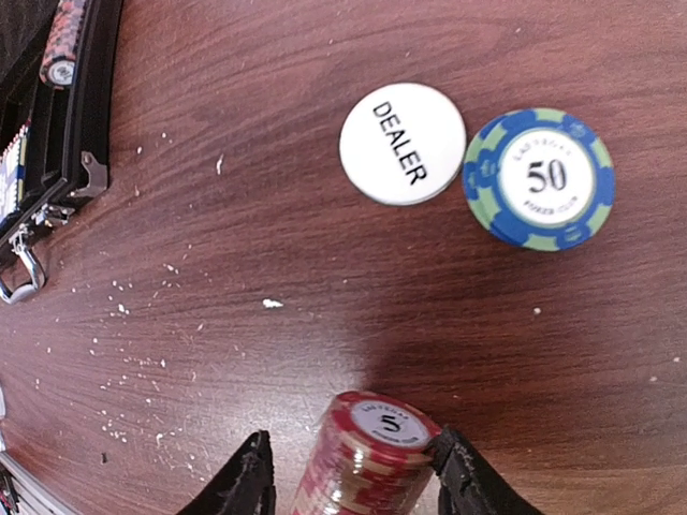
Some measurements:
From the viewpoint, the point at column 420, row 134 is farther than the point at column 307, row 483 by approximately 3.3 cm.
From the viewpoint, the point at column 98, row 225 is farther than the dealer button at column 403, row 144 by approximately 6.3 cm.
From the viewpoint, the point at column 38, row 226 is farther than the point at column 610, row 248 by approximately 9.0 cm.
The camera's distance to the point at column 85, row 398 comes out to 19.3 cm.
Measured from the camera, the point at column 598, row 259 is 10.5 cm away.
The segment joining the dealer button at column 403, row 144 and the point at column 420, row 134 has a length of 0.7 cm.
